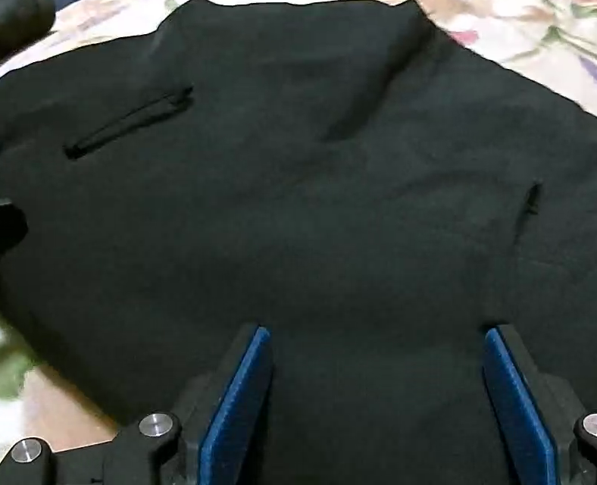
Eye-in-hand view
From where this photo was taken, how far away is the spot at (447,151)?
Approx. 7.9 inches
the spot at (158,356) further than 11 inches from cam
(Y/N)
N
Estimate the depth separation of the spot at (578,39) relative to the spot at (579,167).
Approx. 7.9 inches
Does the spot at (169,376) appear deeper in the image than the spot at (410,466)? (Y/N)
Y
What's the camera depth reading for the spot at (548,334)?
Approx. 4.8 inches
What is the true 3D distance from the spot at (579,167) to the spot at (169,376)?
Approx. 7.3 inches
